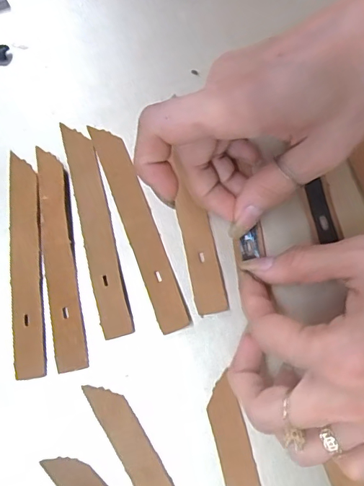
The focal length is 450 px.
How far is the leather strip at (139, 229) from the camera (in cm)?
25.0
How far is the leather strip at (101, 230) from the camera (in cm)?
25.0
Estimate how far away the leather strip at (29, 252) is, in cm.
24.6
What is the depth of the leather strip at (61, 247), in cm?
24.7
